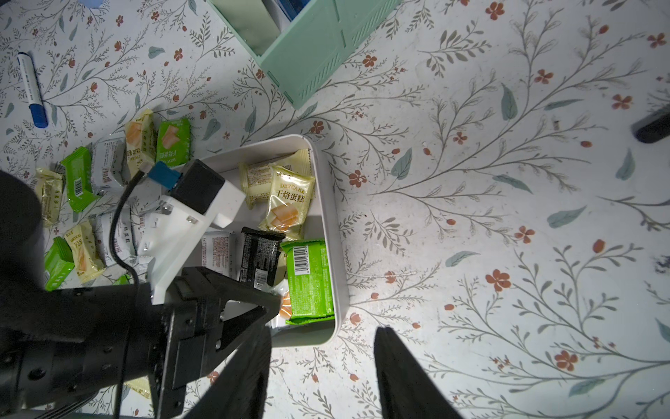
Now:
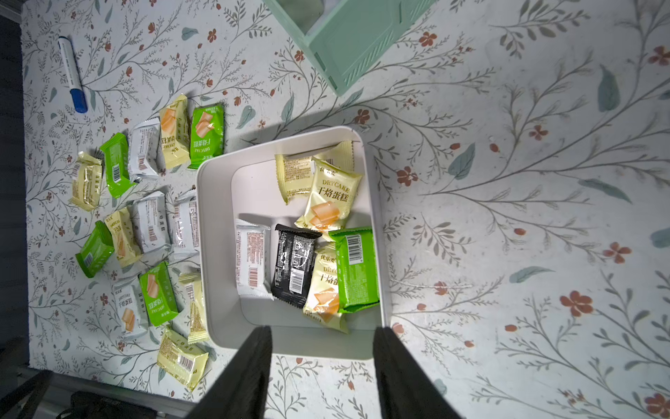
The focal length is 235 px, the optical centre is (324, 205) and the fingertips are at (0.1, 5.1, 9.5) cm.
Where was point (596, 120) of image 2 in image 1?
[502, 127]
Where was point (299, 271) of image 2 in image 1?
[263, 272]
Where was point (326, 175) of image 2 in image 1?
[283, 179]
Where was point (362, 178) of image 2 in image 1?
[315, 181]
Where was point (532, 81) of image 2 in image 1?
[453, 96]
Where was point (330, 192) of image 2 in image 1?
[288, 194]
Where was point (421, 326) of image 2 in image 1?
[375, 314]
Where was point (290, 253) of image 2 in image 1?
[255, 254]
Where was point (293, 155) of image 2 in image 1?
[255, 163]
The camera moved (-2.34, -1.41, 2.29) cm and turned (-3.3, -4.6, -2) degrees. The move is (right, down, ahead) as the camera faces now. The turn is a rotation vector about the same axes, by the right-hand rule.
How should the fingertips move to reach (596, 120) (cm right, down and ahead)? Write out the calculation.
Same point in image 1: (502, 127)
Lens distortion: small
With the camera's turn undone = (502, 127) rotated by (3.3, 4.6, 2) degrees = (541, 113)
Parallax in x = 541 - 596 = -55 px
Pixels from centre = 541 - 324 = 217 px
Depth = (focal length × move right - pixels from centre × move ahead) / parallax = (235 × (-2.34) - 217 × 2.29) / (-55) = (-549.9 - 496.93) / (-55) = -1046.83 / (-55) = 19.0 cm
Right of the camera ≈ 22.1 cm
Down from the camera ≈ -6.4 cm
Offset = (right, down, depth) - fingertips = (22.1, -6.4, 19.0) - (0.1, 5.1, 9.5) = (22.0, -11.5, 9.5) cm
Between the fingers? no
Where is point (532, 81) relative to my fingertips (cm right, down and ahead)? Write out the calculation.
Same point in image 1: (453, 96)
Lens distortion: small
With the camera's turn undone = (453, 96) rotated by (3.3, 4.6, 2) degrees = (487, 78)
Parallax in x = 487 - 532 = -45 px
Pixels from centre = 487 - 324 = 163 px
Depth = (focal length × move right - pixels from centre × move ahead) / parallax = (235 × (-2.34) - 163 × 2.29) / (-45) = (-549.9 - 373.27) / (-45) = -923.17 / (-45) = 20.5 cm
Right of the camera ≈ 18.3 cm
Down from the camera ≈ -10.1 cm
Offset = (right, down, depth) - fingertips = (18.3, -10.1, 20.5) - (0.1, 5.1, 9.5) = (18.2, -15.2, 11.0) cm
Between the fingers? no
